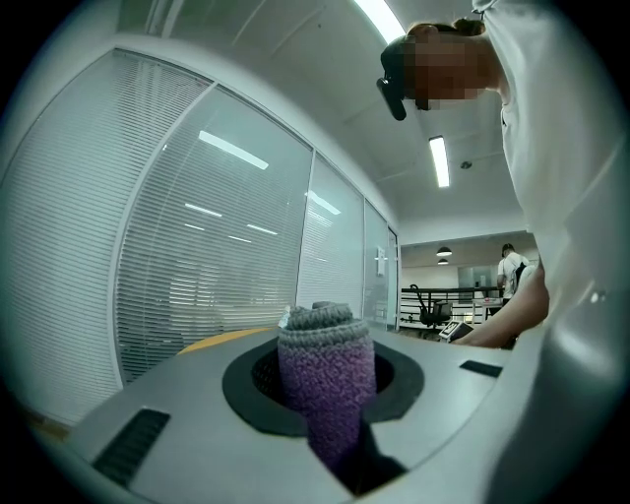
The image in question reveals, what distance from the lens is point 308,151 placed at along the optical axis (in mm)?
1351

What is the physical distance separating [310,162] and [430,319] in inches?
128.56

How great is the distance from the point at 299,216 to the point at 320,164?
27.67 inches

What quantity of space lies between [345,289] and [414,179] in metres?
3.33

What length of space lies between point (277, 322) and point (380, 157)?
339.2 cm

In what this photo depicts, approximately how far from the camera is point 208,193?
0.70 meters

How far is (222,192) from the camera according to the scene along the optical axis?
2.525 ft

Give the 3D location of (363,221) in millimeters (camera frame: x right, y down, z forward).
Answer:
(674, -406, 2068)

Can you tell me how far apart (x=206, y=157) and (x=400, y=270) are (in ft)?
13.22

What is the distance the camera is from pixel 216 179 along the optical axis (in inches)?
29.02

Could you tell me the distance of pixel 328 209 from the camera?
58.24 inches

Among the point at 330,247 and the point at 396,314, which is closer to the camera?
the point at 330,247

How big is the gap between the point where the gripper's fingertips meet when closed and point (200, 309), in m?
0.85

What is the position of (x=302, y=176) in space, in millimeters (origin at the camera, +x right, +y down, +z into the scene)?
(-129, -665, 1259)

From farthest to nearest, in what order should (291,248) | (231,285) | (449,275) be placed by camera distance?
(449,275) → (291,248) → (231,285)

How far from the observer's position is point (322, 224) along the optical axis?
1.38 meters

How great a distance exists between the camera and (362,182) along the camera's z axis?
7.279 ft

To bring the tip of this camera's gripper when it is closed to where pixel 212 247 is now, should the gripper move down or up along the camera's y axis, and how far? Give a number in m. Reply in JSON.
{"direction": "up", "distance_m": 0.067}

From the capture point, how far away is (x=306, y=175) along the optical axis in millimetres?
1298

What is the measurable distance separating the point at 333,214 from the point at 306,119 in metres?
1.15

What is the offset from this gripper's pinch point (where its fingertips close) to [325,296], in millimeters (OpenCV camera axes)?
(68, 375, 1211)

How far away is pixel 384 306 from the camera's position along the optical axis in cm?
248.0

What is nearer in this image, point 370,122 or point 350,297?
point 350,297

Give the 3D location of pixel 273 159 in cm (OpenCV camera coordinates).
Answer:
(-34.5, -71.2, 104.2)

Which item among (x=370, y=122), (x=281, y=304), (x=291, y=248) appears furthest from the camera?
(x=370, y=122)

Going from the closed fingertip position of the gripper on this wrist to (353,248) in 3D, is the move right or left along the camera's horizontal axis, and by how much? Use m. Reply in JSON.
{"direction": "right", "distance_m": 0.443}

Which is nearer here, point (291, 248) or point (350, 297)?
point (291, 248)
